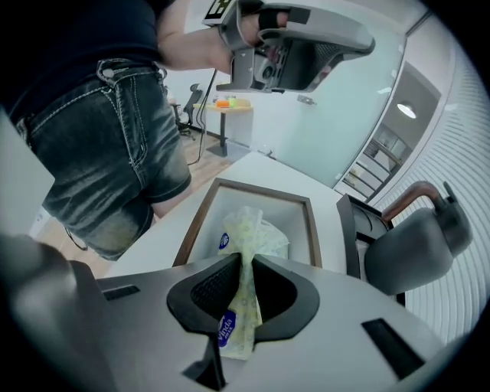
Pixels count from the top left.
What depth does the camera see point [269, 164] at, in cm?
35.1 cm
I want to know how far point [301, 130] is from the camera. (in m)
1.218 m
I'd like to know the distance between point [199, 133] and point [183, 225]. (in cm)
243.0 cm
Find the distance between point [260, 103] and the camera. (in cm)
122.2 cm
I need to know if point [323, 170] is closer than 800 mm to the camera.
no
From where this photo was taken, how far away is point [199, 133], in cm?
206.6 cm
